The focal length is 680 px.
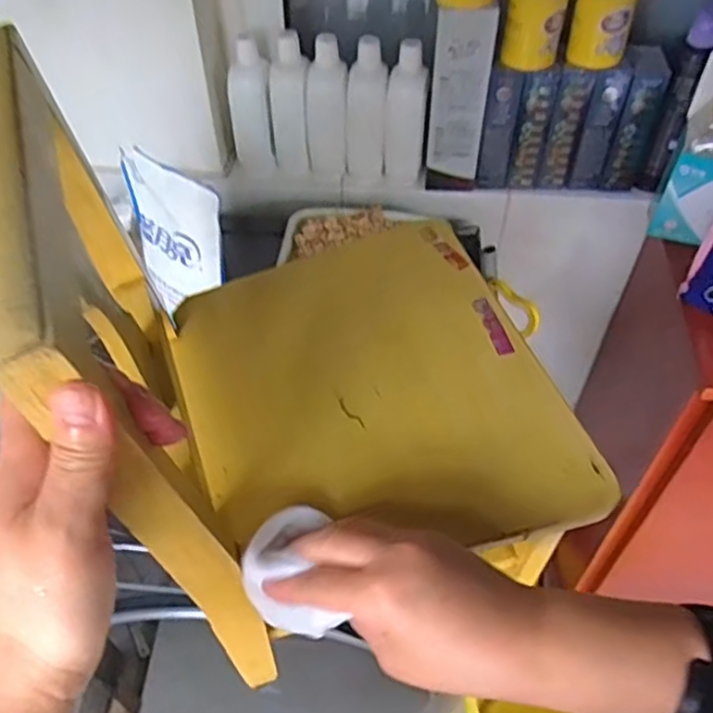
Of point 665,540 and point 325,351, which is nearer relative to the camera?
point 325,351

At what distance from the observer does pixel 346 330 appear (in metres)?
0.523

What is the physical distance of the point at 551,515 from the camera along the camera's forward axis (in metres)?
0.439

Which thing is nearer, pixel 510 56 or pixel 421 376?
pixel 421 376

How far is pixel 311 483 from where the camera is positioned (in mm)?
451

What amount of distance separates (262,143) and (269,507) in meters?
0.699

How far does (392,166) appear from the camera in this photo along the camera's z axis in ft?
3.261

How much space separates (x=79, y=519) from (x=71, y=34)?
34.04 inches

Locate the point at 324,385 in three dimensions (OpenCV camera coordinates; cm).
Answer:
(-2.4, 2.2, 49.9)

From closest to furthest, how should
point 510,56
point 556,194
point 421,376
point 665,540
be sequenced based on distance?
point 421,376
point 510,56
point 556,194
point 665,540

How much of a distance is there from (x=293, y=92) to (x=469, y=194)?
283 mm

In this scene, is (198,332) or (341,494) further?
(198,332)

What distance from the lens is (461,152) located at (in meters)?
0.964

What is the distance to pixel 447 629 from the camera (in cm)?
32.7

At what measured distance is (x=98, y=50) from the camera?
3.028ft

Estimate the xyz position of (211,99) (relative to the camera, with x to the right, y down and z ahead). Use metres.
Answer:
(-0.203, -0.357, 0.972)

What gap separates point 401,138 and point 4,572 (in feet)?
2.783

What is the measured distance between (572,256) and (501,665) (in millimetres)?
837

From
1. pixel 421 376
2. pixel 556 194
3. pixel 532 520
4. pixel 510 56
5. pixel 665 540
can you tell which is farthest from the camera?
pixel 665 540

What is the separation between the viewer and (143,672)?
1313 millimetres

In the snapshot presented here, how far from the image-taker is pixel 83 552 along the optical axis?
0.771ft

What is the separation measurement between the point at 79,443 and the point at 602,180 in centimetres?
91.1

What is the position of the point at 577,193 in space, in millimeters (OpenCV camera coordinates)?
(313, -231, 1001)
